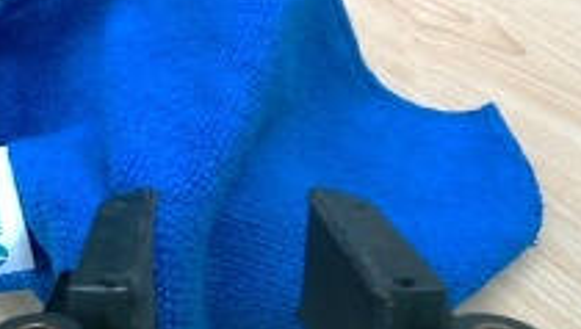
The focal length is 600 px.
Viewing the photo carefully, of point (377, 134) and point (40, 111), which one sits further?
point (377, 134)

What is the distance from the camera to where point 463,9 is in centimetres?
28.3

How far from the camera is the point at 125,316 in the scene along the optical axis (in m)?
0.068

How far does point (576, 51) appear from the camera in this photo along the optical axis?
27.3 cm

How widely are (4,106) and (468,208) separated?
0.147 metres

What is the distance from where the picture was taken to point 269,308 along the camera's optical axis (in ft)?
0.520

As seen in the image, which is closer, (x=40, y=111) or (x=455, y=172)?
(x=40, y=111)

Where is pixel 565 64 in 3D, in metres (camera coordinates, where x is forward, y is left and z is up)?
(0.267, -0.108, 0.040)

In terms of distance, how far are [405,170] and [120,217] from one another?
140 millimetres

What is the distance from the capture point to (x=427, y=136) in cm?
22.5

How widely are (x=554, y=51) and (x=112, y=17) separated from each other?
0.626 feet

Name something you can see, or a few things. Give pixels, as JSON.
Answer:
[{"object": "cloth", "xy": [206, 76]}]

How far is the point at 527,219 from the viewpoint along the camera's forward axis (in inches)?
8.03

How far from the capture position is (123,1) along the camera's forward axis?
0.161 meters

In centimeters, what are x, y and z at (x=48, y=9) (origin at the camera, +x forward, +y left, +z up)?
(15.8, 6.6, 4.3)

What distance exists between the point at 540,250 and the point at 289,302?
0.095 meters

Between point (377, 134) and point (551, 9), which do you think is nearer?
point (377, 134)

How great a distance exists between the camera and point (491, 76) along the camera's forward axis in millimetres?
259
